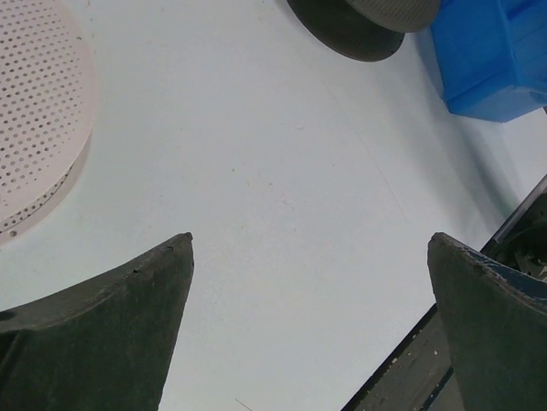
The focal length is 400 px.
(1) Which sideways direction, as seen in the image, moves the gripper away from the blue plastic bin @ 500,42?
Solution: Left.
(2) Benchmarked against the perforated flange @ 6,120, is the blue plastic bin @ 500,42 farther or closer from the viewer's standpoint?
Solution: Farther.
(3) On which side of the perforated flange do the gripper's jaws appear in the photo, left or right?
Solution: Right.
